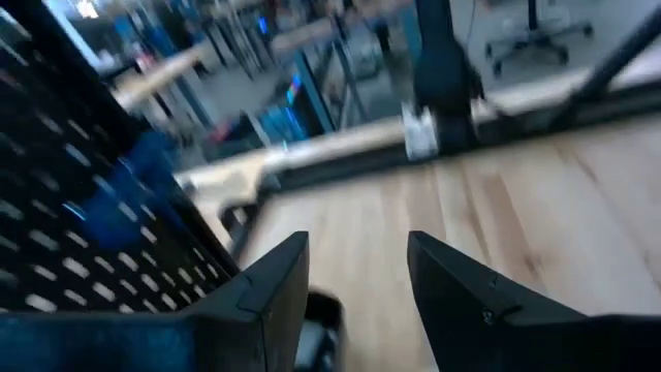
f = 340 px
distance from pixel (x=324, y=72) to pixel (x=336, y=118) (m):
0.3
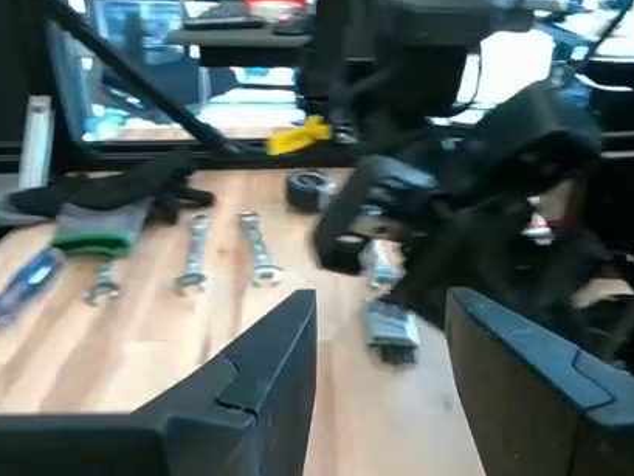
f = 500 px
distance from pixel (x=462, y=419) to pixel (x=496, y=320) (m):
0.3
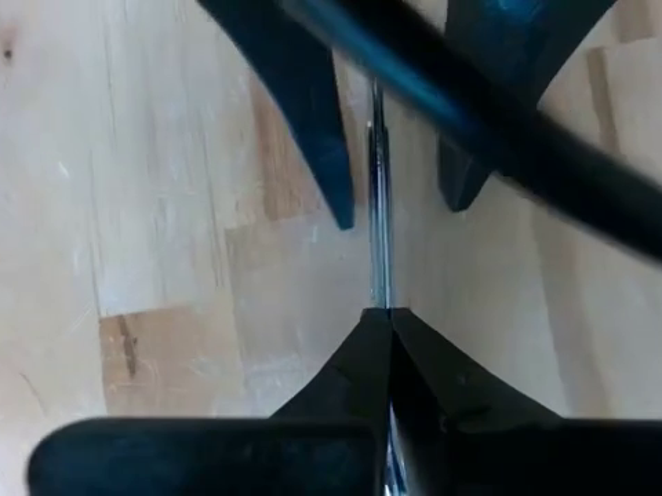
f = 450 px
distance from pixel (x=54, y=192) to pixel (x=644, y=303) (m):
0.2
